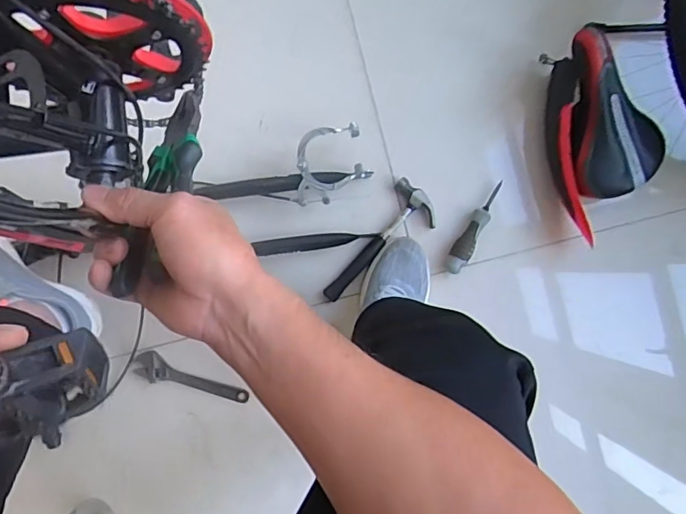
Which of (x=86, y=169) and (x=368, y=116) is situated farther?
(x=368, y=116)

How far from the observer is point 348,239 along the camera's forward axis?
2.713 feet

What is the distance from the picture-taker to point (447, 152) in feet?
2.816

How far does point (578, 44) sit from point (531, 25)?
114 mm

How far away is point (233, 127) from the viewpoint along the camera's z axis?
35.08 inches

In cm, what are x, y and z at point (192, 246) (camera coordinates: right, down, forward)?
(-9.1, -0.6, 31.5)

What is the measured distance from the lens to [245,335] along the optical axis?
0.316m

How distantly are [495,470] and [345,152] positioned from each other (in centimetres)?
65.1

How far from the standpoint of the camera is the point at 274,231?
0.852m

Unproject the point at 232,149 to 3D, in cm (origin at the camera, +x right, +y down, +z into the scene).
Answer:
(-18.6, -18.1, 88.4)

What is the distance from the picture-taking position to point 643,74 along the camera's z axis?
949 mm

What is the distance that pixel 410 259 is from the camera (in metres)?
0.805

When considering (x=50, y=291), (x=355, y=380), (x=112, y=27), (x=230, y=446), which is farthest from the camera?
(x=230, y=446)

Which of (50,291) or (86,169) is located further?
(50,291)

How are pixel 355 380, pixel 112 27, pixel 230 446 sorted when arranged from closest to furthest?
pixel 355 380 < pixel 112 27 < pixel 230 446

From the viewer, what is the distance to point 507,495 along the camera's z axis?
10.31 inches

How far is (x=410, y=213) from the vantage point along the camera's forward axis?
0.837 m

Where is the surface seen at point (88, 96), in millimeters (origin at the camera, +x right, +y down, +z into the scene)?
(-168, -106, 344)

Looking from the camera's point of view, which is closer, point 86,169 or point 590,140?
point 86,169

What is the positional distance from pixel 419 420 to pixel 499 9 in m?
0.759

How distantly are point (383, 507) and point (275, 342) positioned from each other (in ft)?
0.354

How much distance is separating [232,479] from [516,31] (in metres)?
0.840

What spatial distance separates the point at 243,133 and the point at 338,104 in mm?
168
